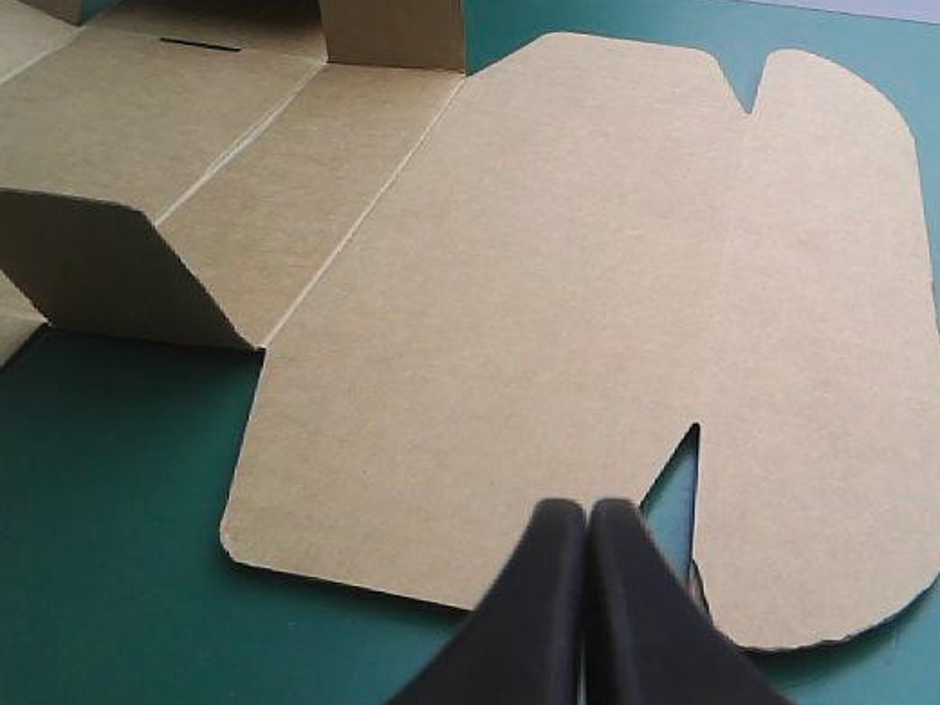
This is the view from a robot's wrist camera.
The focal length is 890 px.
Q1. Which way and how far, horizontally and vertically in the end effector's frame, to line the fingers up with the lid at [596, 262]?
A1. You'd move 1 cm right and 5 cm down.

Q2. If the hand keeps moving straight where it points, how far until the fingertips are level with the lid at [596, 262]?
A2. Looks like 31 cm.

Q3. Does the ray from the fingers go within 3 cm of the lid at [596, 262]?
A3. No

